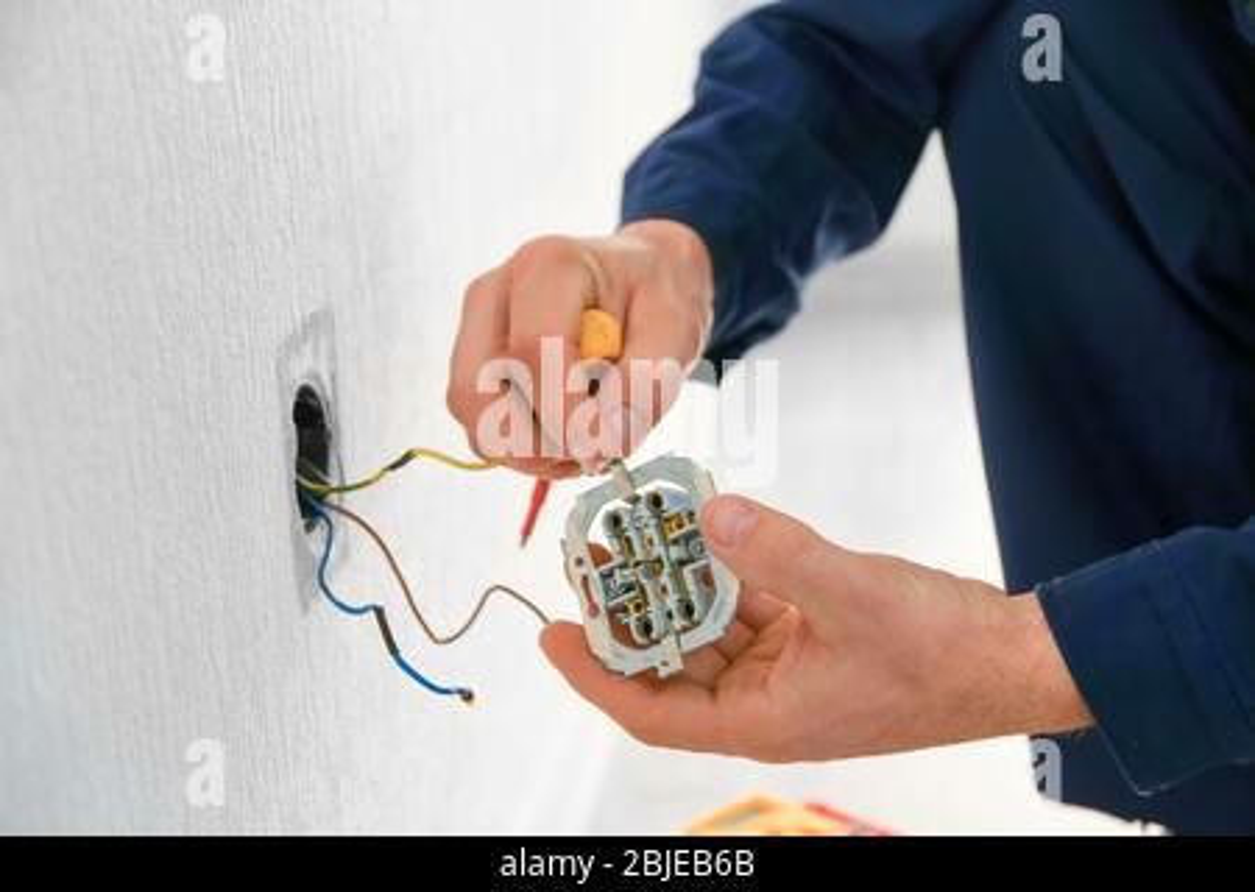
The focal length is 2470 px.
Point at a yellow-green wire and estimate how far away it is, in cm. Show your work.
Pixel: (389, 469)
Edge pixels: (302, 486), (495, 464)
Apparent size = sqrt((495 - 302)**2 + (486 - 464)**2) = 194 px
Real size ~ 6.7 cm
Distance = focal length * real size / apparent size = 2470 * 6.7 / 194 = 85.3 cm
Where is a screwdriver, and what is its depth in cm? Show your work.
Pixel: (589, 349)
Edge pixels: (520, 544), (609, 313)
Apparent size = sqrt((609 - 520)**2 + (544 - 313)**2) = 248 px
Real size ~ 8.2 cm
Distance = focal length * real size / apparent size = 2470 * 8.2 / 248 = 81.7 cm
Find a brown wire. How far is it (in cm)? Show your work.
Pixel: (411, 597)
Edge pixels: (322, 503), (548, 623)
Apparent size = sqrt((548 - 322)**2 + (623 - 503)**2) = 256 px
Real size ~ 9.2 cm
Distance = focal length * real size / apparent size = 2470 * 9.2 / 256 = 88.8 cm
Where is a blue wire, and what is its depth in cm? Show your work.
Pixel: (366, 609)
Edge pixels: (302, 494), (467, 701)
Apparent size = sqrt((467 - 302)**2 + (701 - 494)**2) = 265 px
Real size ~ 9.2 cm
Distance = focal length * real size / apparent size = 2470 * 9.2 / 265 = 85.8 cm
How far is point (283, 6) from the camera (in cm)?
81.1
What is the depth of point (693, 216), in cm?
93.6
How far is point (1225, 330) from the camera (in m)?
0.95
